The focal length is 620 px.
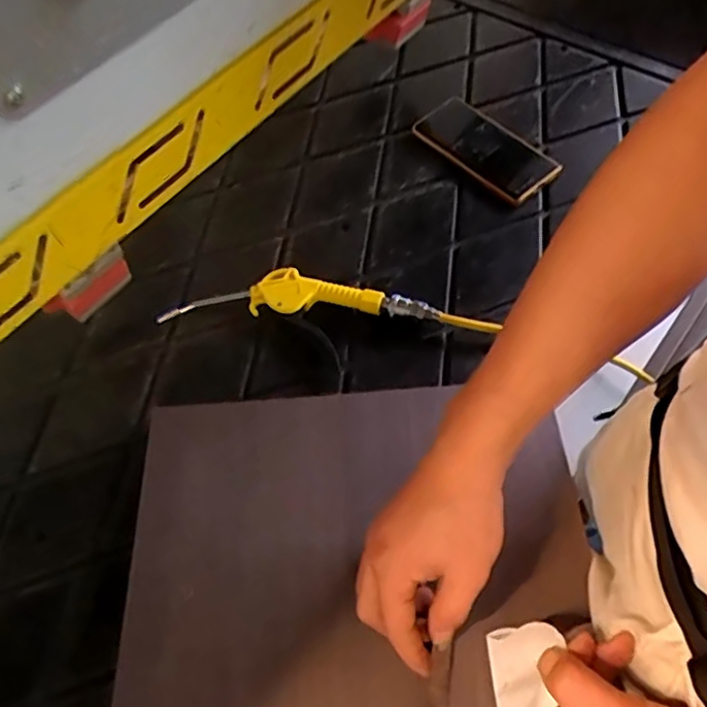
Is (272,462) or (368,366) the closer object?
(272,462)

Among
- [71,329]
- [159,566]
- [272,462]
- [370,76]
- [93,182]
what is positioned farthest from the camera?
[370,76]

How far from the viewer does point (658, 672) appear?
1.141 ft

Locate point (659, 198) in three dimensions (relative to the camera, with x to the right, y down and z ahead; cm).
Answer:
(16.9, -8.6, 34.1)

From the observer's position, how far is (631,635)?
1.184 feet

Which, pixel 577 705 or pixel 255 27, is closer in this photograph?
pixel 577 705

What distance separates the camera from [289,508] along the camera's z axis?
491 millimetres

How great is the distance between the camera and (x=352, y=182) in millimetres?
697

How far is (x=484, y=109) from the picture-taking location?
28.95 inches

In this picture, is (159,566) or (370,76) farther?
(370,76)

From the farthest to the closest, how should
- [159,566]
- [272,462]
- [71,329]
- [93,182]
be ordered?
[71,329]
[272,462]
[159,566]
[93,182]

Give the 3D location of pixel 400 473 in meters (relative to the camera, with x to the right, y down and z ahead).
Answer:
(0.038, 0.098, 0.502)

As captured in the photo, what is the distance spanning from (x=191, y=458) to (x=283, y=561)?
115 millimetres

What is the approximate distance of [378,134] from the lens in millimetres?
727

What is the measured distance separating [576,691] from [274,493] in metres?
0.257

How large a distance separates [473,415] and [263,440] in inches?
8.02

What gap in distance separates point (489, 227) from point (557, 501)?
302 millimetres

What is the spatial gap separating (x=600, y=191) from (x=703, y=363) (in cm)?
11.3

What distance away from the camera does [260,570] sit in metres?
0.465

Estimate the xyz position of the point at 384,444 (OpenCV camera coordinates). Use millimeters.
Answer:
(26, 76, 512)

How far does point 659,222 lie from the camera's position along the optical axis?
344mm

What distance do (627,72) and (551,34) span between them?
0.123m

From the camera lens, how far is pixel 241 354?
0.600 m
